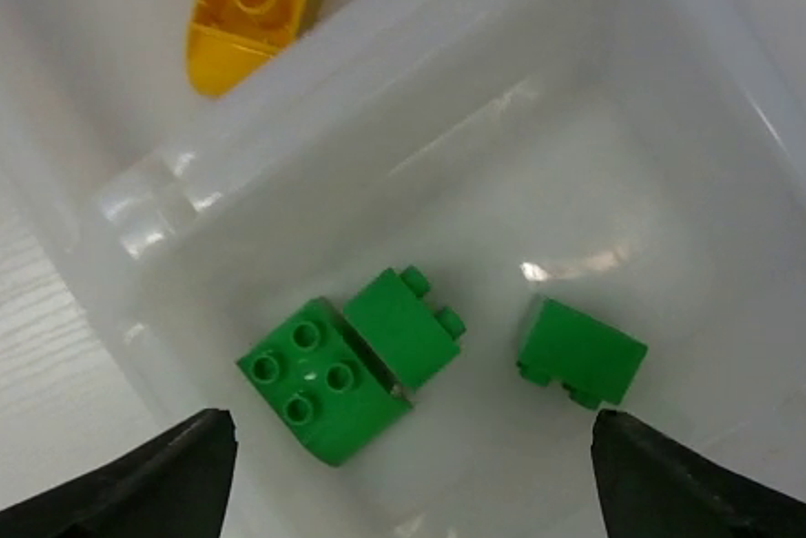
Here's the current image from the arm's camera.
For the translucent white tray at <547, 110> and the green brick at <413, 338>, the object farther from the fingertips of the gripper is the translucent white tray.
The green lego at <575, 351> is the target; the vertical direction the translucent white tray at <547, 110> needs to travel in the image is down.
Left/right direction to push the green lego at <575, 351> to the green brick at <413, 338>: left.
